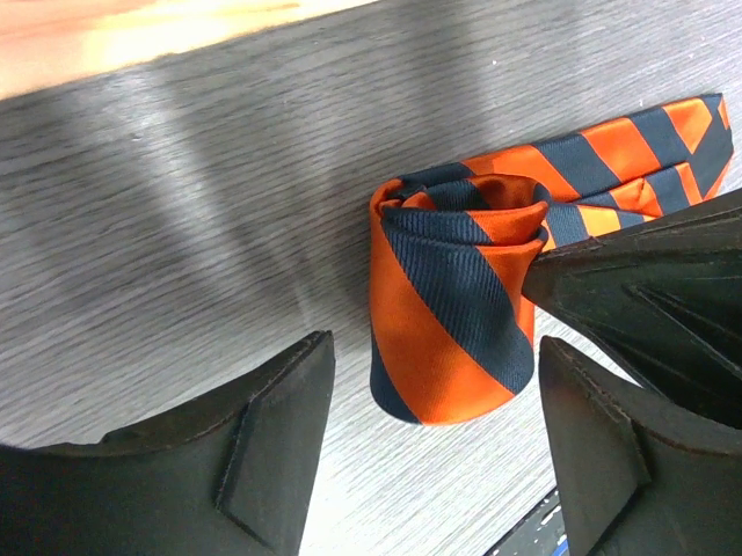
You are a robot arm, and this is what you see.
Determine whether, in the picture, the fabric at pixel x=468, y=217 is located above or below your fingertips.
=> Above.
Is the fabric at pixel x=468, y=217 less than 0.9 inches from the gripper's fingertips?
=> No.
